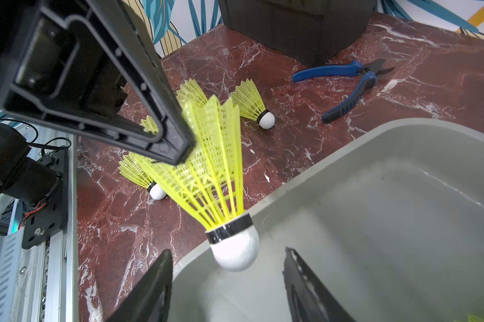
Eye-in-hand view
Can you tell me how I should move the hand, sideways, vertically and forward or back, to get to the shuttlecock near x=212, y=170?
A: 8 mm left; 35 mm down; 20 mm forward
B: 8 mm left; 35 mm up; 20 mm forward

B

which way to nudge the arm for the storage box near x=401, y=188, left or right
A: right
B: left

A

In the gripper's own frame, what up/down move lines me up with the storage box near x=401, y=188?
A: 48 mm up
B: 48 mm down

B

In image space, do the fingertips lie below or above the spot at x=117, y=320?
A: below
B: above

B

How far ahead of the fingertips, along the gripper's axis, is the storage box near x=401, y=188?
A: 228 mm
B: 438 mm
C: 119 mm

C

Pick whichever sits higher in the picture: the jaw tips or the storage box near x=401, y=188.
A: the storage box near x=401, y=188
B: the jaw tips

A

